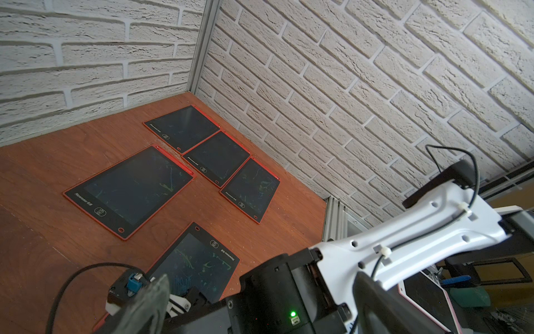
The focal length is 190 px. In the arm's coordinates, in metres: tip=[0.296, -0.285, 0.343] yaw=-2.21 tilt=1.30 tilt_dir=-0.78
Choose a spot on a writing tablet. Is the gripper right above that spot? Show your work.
Writing tablet: at (123, 195)
Where the gripper would land: below the picture
Gap right in the picture ≈ -0.175 m
Gap up in the picture ≈ 0.222 m
Picture right, in the arm's axes = (cos(yaw), sin(yaw)) = (cos(-2.21), sin(-2.21)) = (-0.597, -0.803)
Picture up, in the arm's axes = (-sin(yaw), cos(yaw)) = (0.803, -0.597)
Move = gap right × picture right + gap up × picture up = -0.175 × (-0.597, -0.803) + 0.222 × (0.803, -0.597) = (0.283, 0.008) m
Goal = tip + move = (0.296, -0.285) + (0.283, 0.008) = (0.579, -0.277) m
Length of the move = √(0.283² + 0.008²) = 0.283 m
Lined up (within 0.02 m)? 0.283 ≥ 0.02, so no
